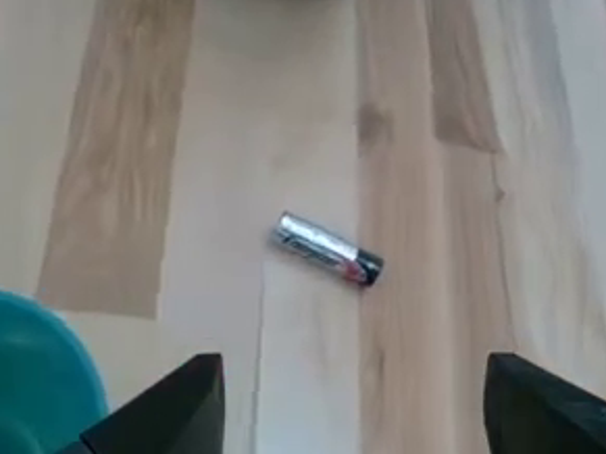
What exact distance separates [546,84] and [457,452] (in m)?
0.228

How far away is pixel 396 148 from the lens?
1.132 ft

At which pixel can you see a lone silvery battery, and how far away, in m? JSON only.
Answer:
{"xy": [332, 253], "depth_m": 0.294}

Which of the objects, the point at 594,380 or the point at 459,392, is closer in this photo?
the point at 459,392

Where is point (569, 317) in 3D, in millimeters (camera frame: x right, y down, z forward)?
(130, 45, 329)

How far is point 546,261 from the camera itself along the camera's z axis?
13.43 inches

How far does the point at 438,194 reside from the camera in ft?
1.114

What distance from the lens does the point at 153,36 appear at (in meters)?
0.331

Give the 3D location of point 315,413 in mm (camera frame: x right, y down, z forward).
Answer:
(5, 76, 269)

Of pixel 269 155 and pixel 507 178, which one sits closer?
pixel 269 155

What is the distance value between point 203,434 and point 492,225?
276 millimetres

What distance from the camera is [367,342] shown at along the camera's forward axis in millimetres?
291

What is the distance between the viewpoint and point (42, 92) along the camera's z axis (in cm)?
30.0

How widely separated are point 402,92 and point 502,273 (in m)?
0.109

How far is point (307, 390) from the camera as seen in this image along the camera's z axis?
0.273m

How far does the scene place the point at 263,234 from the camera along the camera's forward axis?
0.984 feet

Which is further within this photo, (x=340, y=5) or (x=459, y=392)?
(x=340, y=5)
